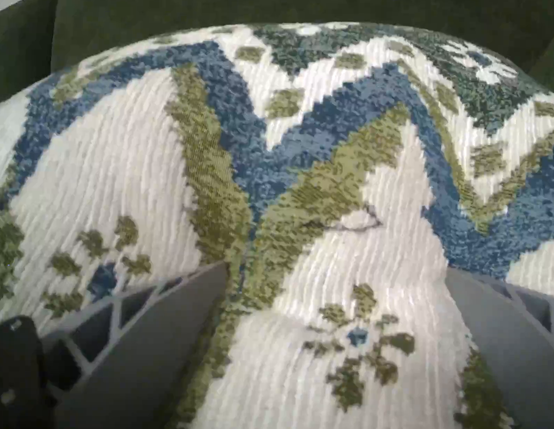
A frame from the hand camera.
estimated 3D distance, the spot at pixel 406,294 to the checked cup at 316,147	Not visible.
fabric pixel	330,162
